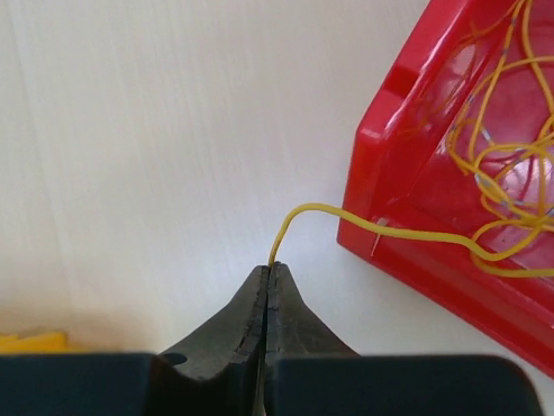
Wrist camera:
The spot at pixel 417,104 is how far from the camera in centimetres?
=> About 11.6 cm
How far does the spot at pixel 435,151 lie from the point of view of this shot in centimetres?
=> About 18.0 cm
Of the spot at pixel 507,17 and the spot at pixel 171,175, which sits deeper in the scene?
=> The spot at pixel 171,175
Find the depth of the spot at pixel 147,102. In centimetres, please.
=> About 24.4 cm
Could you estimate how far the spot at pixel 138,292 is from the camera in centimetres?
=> About 24.7 cm
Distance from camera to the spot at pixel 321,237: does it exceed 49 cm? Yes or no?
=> No
